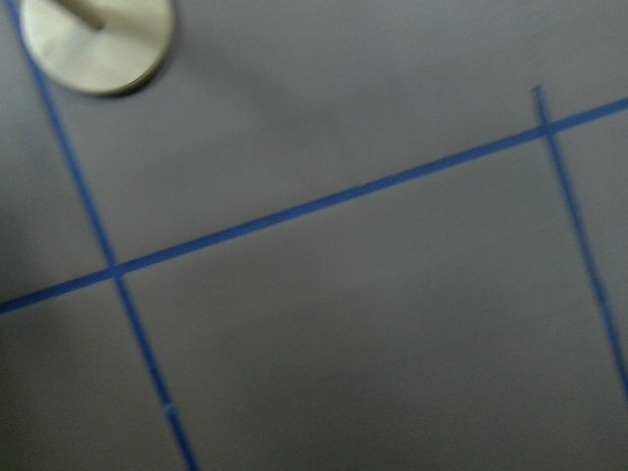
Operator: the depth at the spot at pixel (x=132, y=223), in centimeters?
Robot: 40.2 centimeters or so.
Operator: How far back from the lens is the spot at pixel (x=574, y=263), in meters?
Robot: That's 0.398 meters.
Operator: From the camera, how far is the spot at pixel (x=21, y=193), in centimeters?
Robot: 40.2 centimeters.
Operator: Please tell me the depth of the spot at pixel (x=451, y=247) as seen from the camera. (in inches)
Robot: I'd say 15.7 inches.
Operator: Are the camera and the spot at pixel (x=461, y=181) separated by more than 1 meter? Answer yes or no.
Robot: no
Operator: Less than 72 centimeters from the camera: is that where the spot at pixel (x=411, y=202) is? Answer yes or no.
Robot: yes
